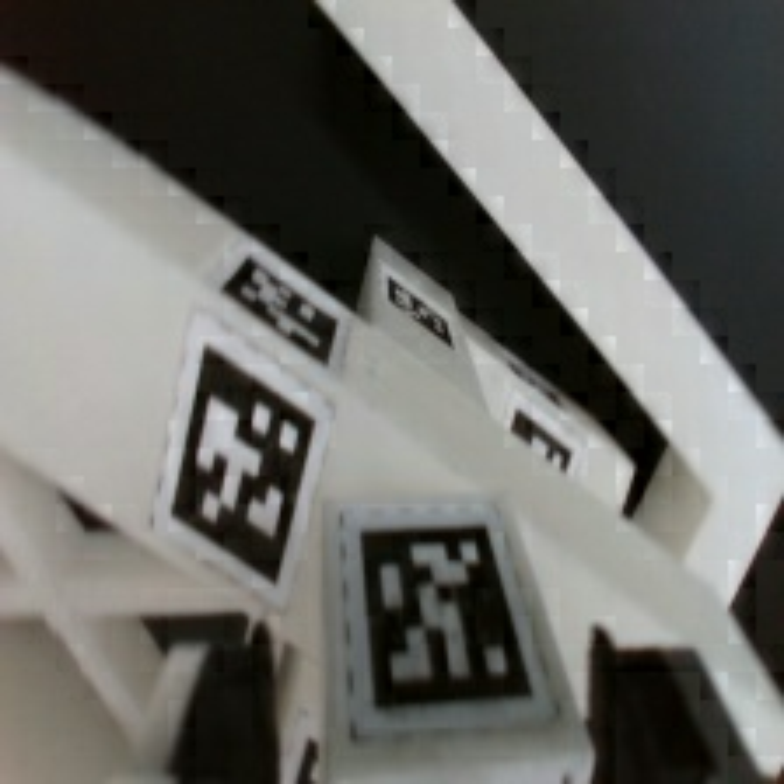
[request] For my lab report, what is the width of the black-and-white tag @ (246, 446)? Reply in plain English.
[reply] Width-wise, the black-and-white tag @ (246, 446) comes in at 2.6 cm.
